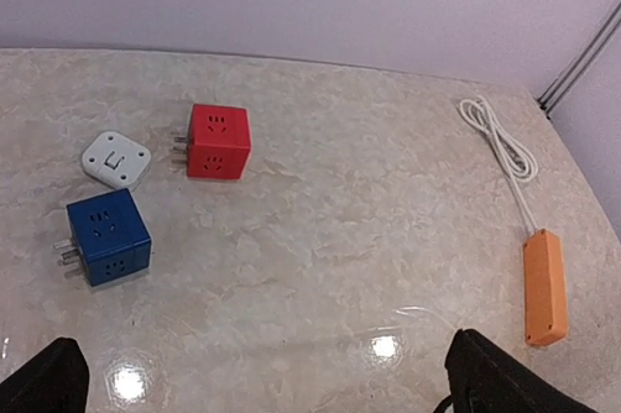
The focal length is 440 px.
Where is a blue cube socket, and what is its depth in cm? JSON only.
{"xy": [108, 239], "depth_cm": 33.8}
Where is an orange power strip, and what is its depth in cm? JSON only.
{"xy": [546, 285], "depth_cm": 45.1}
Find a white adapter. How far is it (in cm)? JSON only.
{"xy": [116, 160], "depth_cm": 44.1}
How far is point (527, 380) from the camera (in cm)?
6.5
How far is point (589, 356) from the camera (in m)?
0.44
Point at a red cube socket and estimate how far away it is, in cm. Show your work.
Position in the image: (218, 141)
Endpoints: (216, 180), (223, 106)
Size in pixels = sqrt((223 - 216)**2 + (180 - 106)**2) = 74 px
Physical size ~ 8.0 cm
Distance = focal length * physical size / size in pixels = 440 * 8.0 / 74 = 47.6 cm
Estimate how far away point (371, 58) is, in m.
0.69
